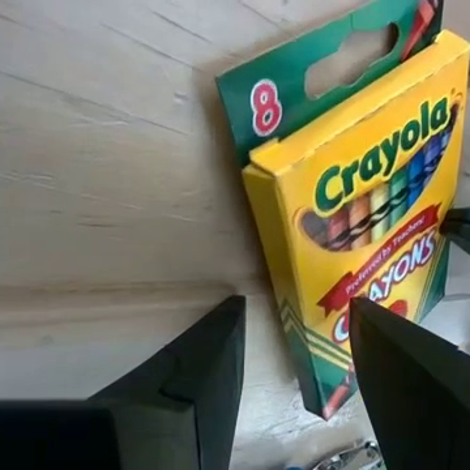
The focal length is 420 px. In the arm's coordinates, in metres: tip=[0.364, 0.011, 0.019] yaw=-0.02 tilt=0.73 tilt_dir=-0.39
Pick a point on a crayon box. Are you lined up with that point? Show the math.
Crayon box: pixel (351, 176)
Spot straight below the gripper: (297, 312)
Offset right in the picture ≈ 0.012 m
Offset up in the picture ≈ 0.036 m
Picture right, in the arm's axes = (cos(yaw), sin(yaw)) = (cos(-0.02), sin(-0.02)) = (1.000, -0.020)
Picture up, in the arm's axes = (-sin(yaw), cos(yaw)) = (0.020, 1.000)
Move = offset right × picture right + offset up × picture up = 0.012 × (1.000, -0.020) + 0.036 × (0.020, 1.000) = (0.013, 0.036) m
New position = tip + move = (0.364, 0.011) + (0.013, 0.036) = (0.377, 0.047) m
Distance to move = √(0.013² + 0.036²) = 0.038 m
Lined up (within 0.02 m)? 0.038 ≥ 0.02, so no
